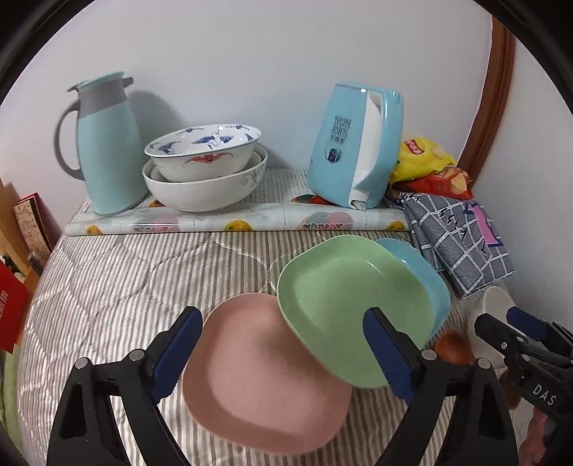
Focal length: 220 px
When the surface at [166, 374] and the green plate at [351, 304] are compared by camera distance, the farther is the green plate at [351, 304].
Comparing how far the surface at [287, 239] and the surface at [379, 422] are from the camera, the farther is the surface at [287, 239].
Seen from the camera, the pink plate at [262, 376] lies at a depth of 18 centimeters.
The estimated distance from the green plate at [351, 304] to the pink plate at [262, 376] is 11 centimeters.
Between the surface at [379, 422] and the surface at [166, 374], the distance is 21 centimeters.
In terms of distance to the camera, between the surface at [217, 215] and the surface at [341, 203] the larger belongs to the surface at [341, 203].
